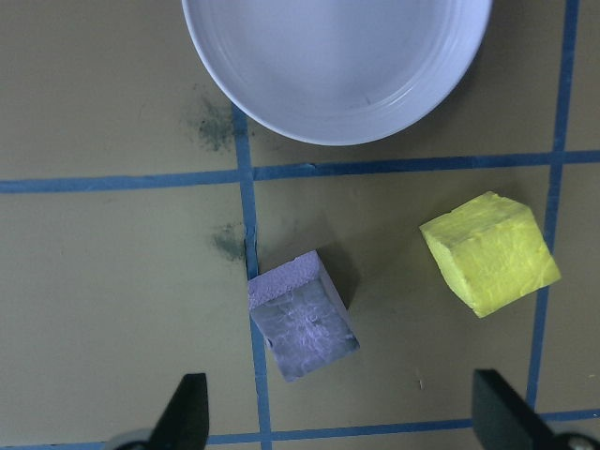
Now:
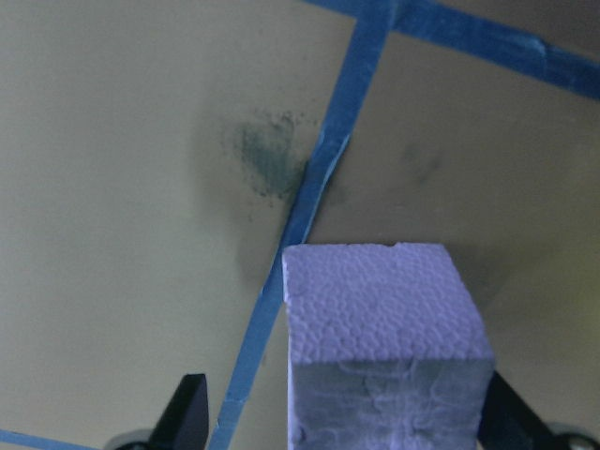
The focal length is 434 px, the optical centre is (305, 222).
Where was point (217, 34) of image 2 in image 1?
[192, 205]
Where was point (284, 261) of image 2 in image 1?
[248, 285]
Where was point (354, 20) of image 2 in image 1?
[239, 182]
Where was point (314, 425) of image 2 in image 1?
[272, 335]
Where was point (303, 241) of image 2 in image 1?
[257, 274]
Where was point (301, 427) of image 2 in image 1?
[268, 339]
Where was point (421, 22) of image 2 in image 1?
[263, 174]
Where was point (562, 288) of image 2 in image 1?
[386, 255]
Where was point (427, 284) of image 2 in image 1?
[302, 269]
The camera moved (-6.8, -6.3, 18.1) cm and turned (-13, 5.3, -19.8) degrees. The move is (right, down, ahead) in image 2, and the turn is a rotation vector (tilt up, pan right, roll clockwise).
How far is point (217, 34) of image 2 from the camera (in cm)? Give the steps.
Match in image 1: (192, 205)
Lens distortion: small
Corrected for the turn = (192, 205) rotated by (13, -5.3, 19.8) degrees = (173, 55)
Disparity in x = 173 - 217 = -44 px
Pixels from centre = 173 - 305 = -132 px
Depth = (focal length × move right - pixels from centre × move ahead) / disparity = (434 × (-6.8) - (-132) × 18.1) / (-44) = (-2951.2 - (-2389.2)) / (-44) = -562 / (-44) = 12.8 cm
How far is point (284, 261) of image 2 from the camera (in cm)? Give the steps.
Match in image 1: (248, 285)
Lens distortion: small
Corrected for the turn = (248, 285) rotated by (13, -5.3, 19.8) degrees = (206, 158)
Disparity in y = 158 - 261 = -103 px
Pixels from centre = 158 - 222 = -64 px
Depth = (focal length × move down - pixels from centre × move ahead) / disparity = (434 × (-6.3) - (-64) × 18.1) / (-103) = (-2734.2 - (-1158.4)) / (-103) = -1575.8 / (-103) = 15.3 cm
